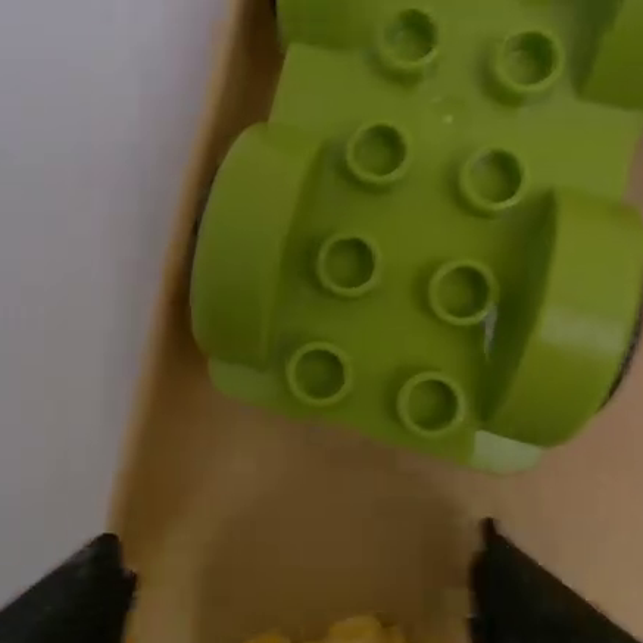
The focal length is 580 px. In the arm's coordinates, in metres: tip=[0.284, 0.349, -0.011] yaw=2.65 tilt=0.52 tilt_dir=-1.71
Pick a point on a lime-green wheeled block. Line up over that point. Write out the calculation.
Lime-green wheeled block: pixel (421, 261)
Going straight down, the gripper lands at: (309, 542)
Offset right in the image ≈ 0.021 m
Offset up in the image ≈ 0.049 m
Image right, in the arm's axes = (cos(yaw), sin(yaw)) = (cos(2.65), sin(2.65)) = (-0.882, 0.472)
Image up, in the arm's axes = (-sin(yaw), cos(yaw)) = (-0.472, -0.882)
Move = offset right · image right + offset up · image up = 0.021 · (-0.882, 0.472) + 0.049 · (-0.472, -0.882) = (-0.042, -0.033) m
New position = tip + move = (0.284, 0.349) + (-0.042, -0.033) = (0.242, 0.316) m
Length of the move = √((-0.042)² + (-0.033)²) = 0.053 m
Lined up before the move (within 0.02 m)? 0.053 ≥ 0.02, so no
